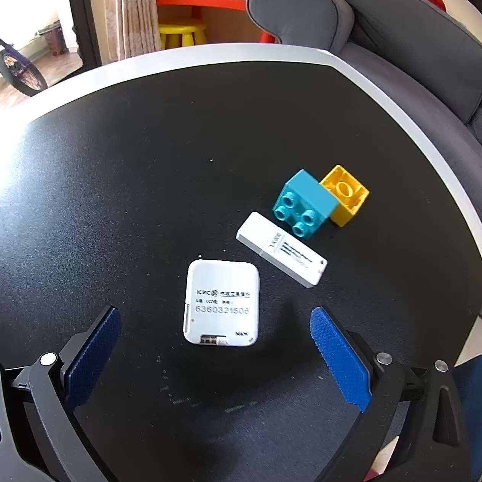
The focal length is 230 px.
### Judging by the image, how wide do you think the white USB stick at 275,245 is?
Best guess: 0.021 m.

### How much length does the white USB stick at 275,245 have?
Roughly 0.057 m at its longest.

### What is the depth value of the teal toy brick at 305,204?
Roughly 0.128 m from the viewpoint.

